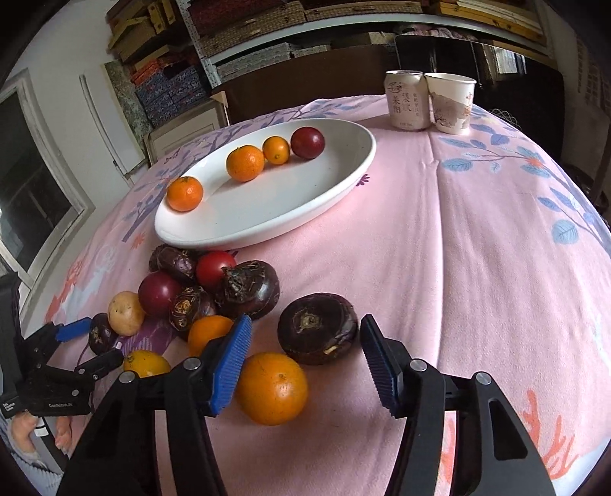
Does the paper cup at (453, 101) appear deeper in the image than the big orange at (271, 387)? yes
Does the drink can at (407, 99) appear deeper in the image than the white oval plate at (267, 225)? yes
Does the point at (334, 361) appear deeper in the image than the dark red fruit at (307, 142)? no
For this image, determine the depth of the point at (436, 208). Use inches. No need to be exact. Close to 7 in.
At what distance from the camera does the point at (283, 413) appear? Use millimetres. I'd say 85 mm.
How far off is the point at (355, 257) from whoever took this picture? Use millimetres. It's 162 mm away.
